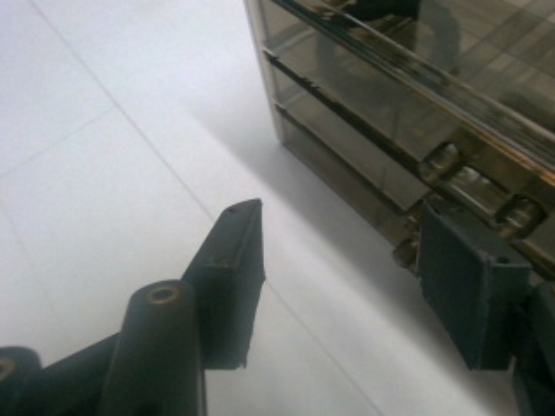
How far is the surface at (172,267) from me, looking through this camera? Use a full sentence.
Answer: The camera is separated from the surface at (172,267) by 20.2 centimeters.
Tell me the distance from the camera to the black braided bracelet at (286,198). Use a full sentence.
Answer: I can't see the black braided bracelet here.
